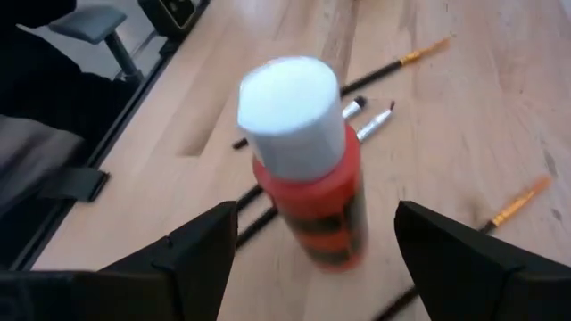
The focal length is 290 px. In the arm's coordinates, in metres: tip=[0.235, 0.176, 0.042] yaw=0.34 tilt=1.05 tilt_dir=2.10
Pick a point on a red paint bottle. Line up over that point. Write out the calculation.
Red paint bottle: at (324, 215)
Spot straight below the gripper: (315, 209)
Offset right in the image: about 0.004 m
Offset up in the image: about -0.009 m
Image right, in the arm's axes = (cos(yaw), sin(yaw)) = (cos(0.34), sin(0.34)) = (0.943, 0.333)
Image up, in the arm's axes = (-sin(yaw), cos(yaw)) = (-0.333, 0.943)
Move = offset right * image right + offset up * image up = 0.004 * (0.943, 0.333) + (-0.009) * (-0.333, 0.943) = (0.007, -0.007) m
New position = tip + move = (0.235, 0.176) + (0.007, -0.007) = (0.242, 0.169) m
Distance to move = sqrt(0.007^2 + (-0.007)^2) = 0.010 m
Lined up before the move (within 0.02 m)? 0.010 < 0.02, so yes
